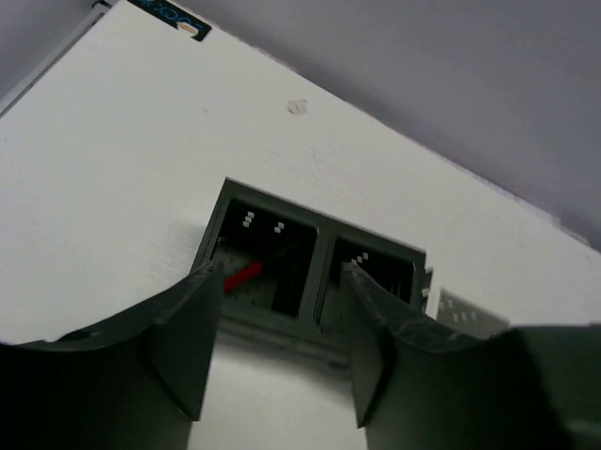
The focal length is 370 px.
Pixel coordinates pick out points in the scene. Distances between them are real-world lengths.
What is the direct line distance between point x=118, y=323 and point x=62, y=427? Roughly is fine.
Between point x=118, y=323 and point x=62, y=427, the distance is 3 cm.
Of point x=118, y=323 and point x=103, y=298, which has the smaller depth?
Of point x=118, y=323 and point x=103, y=298, the lower depth value goes to point x=118, y=323.
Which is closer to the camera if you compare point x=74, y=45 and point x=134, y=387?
Looking at point x=74, y=45 and point x=134, y=387, the camera sits closer to point x=134, y=387.
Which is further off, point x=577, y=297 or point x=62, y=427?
Of point x=577, y=297 and point x=62, y=427, the one with the larger depth is point x=577, y=297.
